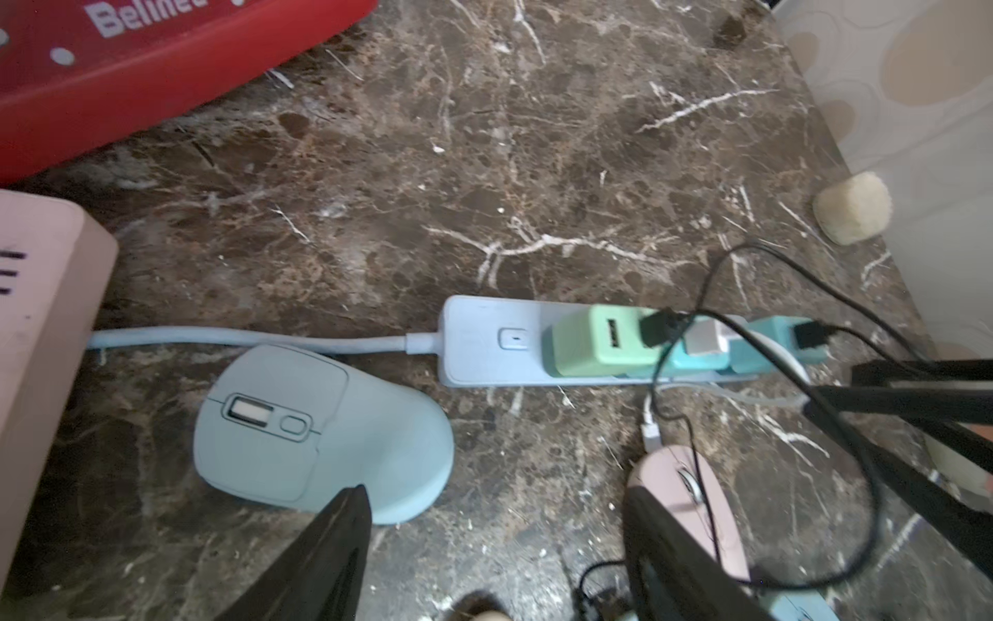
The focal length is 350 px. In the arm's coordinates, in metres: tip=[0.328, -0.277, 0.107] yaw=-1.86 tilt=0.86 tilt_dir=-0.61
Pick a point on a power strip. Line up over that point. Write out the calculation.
Power strip: at (491, 330)
Spot straight below the gripper: (438, 480)
Error right in the image ≈ 0.024 m
Error up in the image ≈ 0.068 m
Image right, in the arm's axes = (cos(yaw), sin(yaw)) = (cos(-1.86), sin(-1.86)) = (-0.285, -0.958)
Image up, in the arm's axes = (-sin(yaw), cos(yaw)) = (0.958, -0.285)
Move = error right × image right + error up × image up = 0.024 × (-0.285, -0.958) + 0.068 × (0.958, -0.285) = (0.058, -0.042) m
New position = tip + move = (0.328, -0.277) + (0.058, -0.042) = (0.386, -0.319) m
Length of the move = √(0.058² + (-0.042)²) = 0.072 m
Lined up before the move (within 0.02 m)? 0.072 ≥ 0.02, so no
